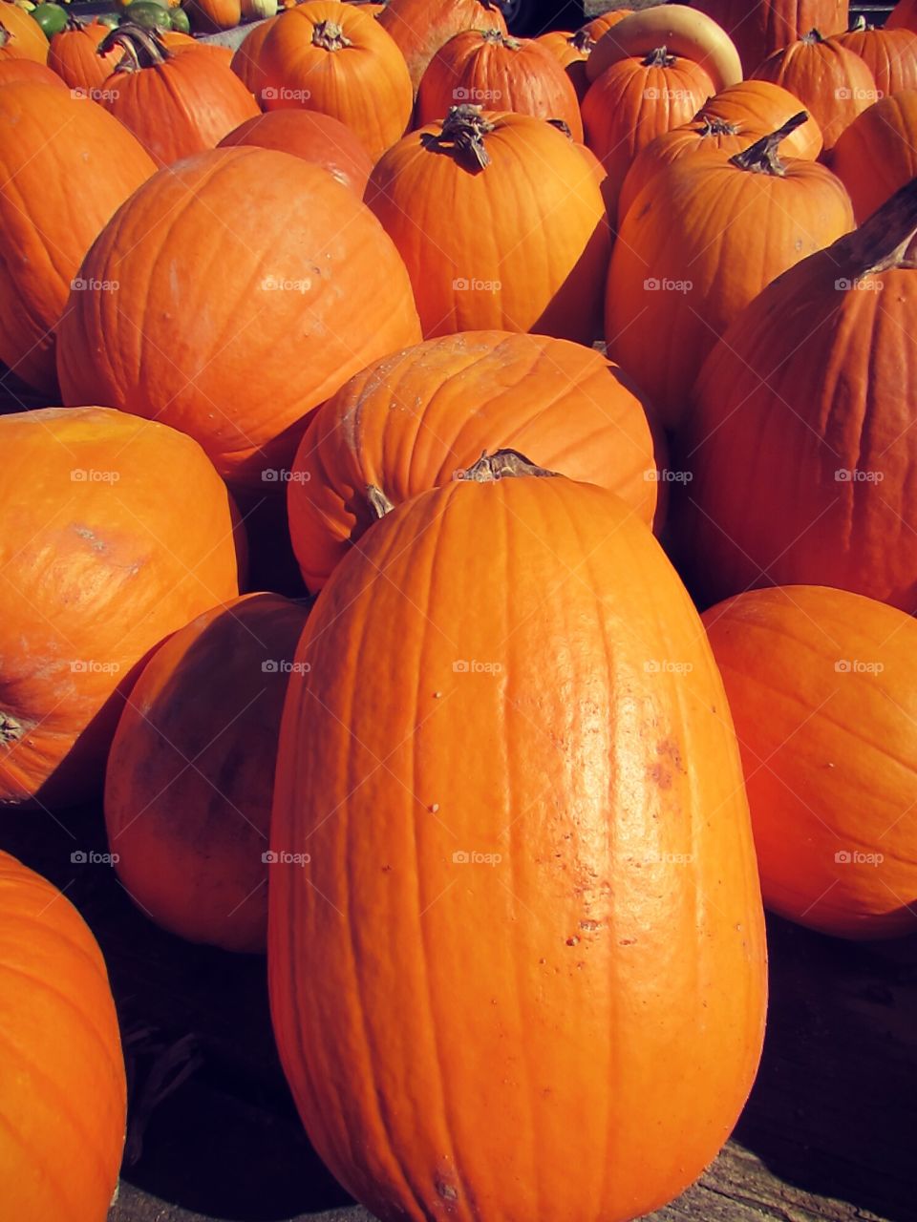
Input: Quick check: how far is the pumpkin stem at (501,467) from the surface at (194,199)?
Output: about 42.1 cm
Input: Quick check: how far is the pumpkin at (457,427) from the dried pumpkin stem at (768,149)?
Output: about 45.8 cm
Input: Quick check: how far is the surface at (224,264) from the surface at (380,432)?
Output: about 22.3 cm
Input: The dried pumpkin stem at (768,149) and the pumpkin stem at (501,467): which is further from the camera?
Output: the dried pumpkin stem
